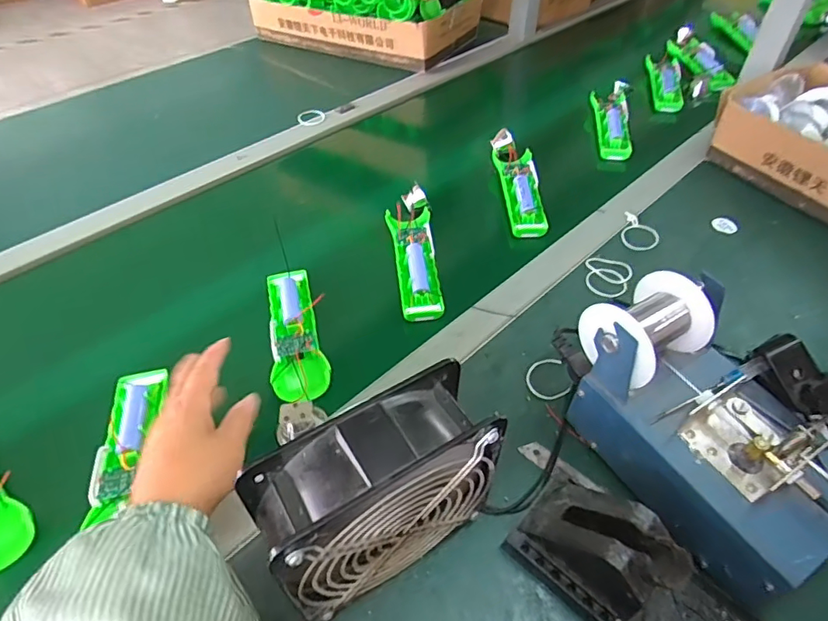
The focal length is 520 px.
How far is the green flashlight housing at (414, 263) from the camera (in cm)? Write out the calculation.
Opposite edges: (409, 217), (424, 321)
Physical span ≈ 11.7 cm
Apparent span = √((424 - 409)² + (321 - 217)²) = 105 px
Depth = focal length × physical span / apparent span = 520 × 11.7 / 105 = 57.9 cm
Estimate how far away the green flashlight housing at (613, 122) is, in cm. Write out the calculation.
Opposite edges: (593, 90), (605, 161)
Physical span ≈ 10.8 cm
Apparent span = √((605 - 593)² + (161 - 90)²) = 72 px
Depth = focal length × physical span / apparent span = 520 × 10.8 / 72 = 78.0 cm
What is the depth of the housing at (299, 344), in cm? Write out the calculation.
Opposite edges: (298, 269), (301, 401)
Physical span ≈ 12.8 cm
Apparent span = √((301 - 298)² + (401 - 269)²) = 132 px
Depth = focal length × physical span / apparent span = 520 × 12.8 / 132 = 50.4 cm
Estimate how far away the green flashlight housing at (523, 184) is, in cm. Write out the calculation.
Opposite edges: (504, 128), (534, 238)
Physical span ≈ 15.0 cm
Apparent span = √((534 - 504)² + (238 - 128)²) = 114 px
Depth = focal length × physical span / apparent span = 520 × 15.0 / 114 = 68.4 cm
